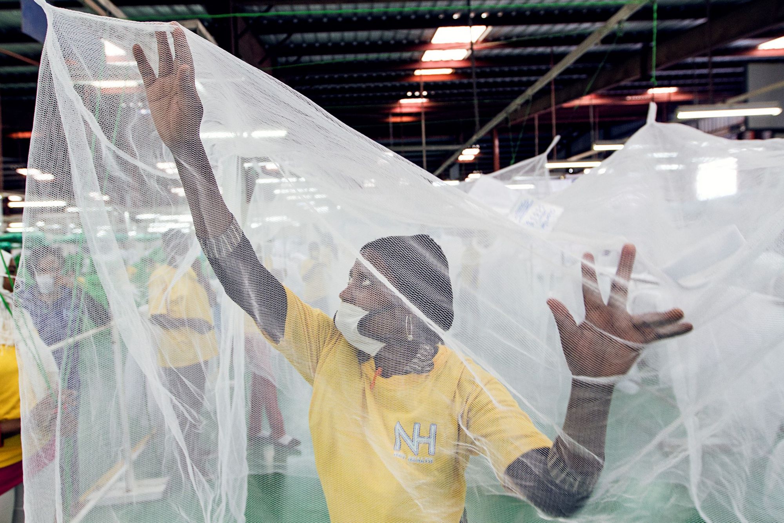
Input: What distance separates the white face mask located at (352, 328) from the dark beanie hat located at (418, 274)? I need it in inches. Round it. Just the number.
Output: 7
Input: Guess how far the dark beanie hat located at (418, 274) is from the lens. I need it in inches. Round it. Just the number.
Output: 55
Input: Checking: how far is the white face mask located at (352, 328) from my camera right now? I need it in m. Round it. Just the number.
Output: 1.40
